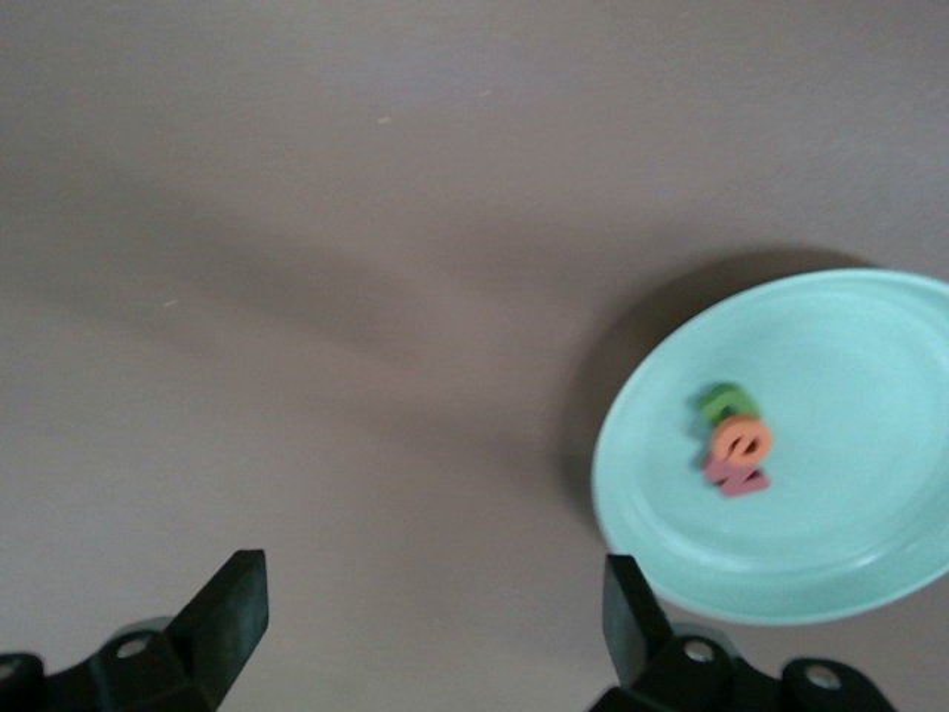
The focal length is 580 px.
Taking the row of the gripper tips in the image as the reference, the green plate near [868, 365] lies above it.
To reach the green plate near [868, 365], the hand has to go right.
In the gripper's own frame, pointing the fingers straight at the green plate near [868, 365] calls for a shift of 0.194 meters right and 0.044 meters up.
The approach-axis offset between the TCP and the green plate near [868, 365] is 0.105 meters.
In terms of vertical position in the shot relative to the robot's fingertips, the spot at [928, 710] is further down.
